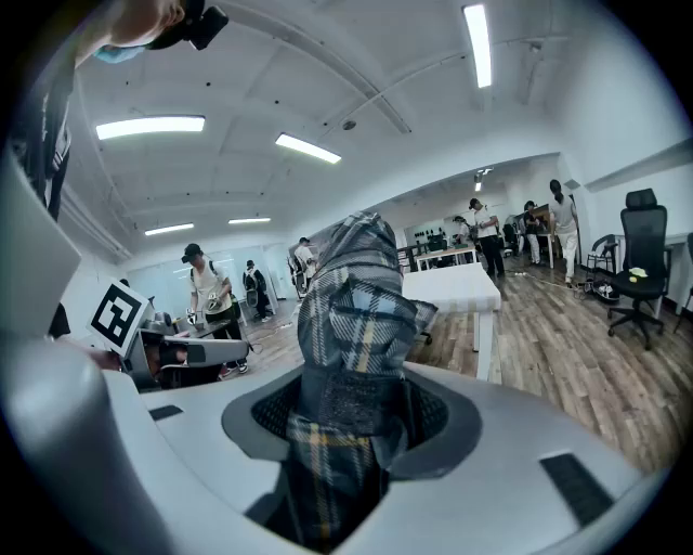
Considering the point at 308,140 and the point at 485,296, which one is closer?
the point at 485,296

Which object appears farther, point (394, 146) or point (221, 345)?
point (394, 146)

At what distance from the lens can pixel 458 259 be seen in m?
4.330

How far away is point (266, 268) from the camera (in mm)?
5652

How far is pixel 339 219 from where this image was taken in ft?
14.750

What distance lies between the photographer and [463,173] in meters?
2.474

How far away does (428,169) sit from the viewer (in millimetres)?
2813

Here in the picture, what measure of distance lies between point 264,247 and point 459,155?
6.250m

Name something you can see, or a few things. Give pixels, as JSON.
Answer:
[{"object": "umbrella", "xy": [351, 326]}]

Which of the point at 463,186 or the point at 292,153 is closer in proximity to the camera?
the point at 292,153

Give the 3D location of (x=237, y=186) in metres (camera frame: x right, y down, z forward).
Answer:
(-3.112, -2.559, 3.758)

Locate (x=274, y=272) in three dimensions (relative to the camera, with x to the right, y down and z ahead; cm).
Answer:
(-280.6, -20.0, 592.3)

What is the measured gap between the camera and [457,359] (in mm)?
1209

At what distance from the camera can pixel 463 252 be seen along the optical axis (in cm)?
278.4

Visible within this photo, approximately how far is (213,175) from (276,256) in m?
3.492

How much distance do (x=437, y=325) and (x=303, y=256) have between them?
3.012 metres

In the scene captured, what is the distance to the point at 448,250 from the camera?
3.264m

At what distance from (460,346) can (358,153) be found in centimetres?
453.2
